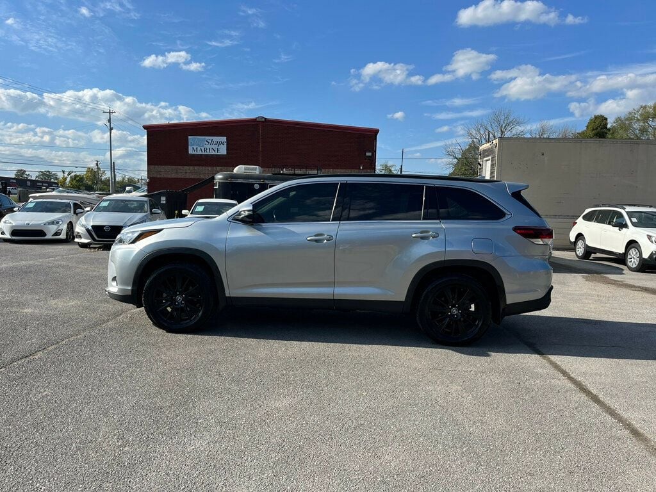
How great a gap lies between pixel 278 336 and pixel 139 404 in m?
1.98

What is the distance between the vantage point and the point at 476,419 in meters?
3.35

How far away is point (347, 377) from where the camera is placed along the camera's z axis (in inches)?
160

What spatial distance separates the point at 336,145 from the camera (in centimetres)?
3105

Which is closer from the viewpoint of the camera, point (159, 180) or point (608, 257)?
point (608, 257)

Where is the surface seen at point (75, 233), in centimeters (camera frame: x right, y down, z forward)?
(-737, -36, 1355)

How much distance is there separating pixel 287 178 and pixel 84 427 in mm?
12693

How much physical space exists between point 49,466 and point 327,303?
2.97 metres

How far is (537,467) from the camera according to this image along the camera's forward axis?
2.75 metres

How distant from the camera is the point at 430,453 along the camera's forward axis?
2.88 m

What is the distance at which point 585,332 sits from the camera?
5.80 metres

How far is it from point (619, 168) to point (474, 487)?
15.8 meters

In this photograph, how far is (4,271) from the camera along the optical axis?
878 cm

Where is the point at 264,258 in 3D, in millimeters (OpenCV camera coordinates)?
(-684, 135, 5035)

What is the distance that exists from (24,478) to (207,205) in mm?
12619

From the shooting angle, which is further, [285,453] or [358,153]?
[358,153]

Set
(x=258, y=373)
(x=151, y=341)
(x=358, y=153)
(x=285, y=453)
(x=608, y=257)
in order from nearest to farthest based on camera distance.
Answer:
(x=285, y=453), (x=258, y=373), (x=151, y=341), (x=608, y=257), (x=358, y=153)

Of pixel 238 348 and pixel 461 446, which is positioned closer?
pixel 461 446

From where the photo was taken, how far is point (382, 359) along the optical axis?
455 cm

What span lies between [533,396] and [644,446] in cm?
86

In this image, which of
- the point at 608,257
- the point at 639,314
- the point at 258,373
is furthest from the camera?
the point at 608,257

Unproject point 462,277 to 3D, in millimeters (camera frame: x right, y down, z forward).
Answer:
(1432, 338, 4957)

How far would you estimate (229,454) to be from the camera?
2809 millimetres
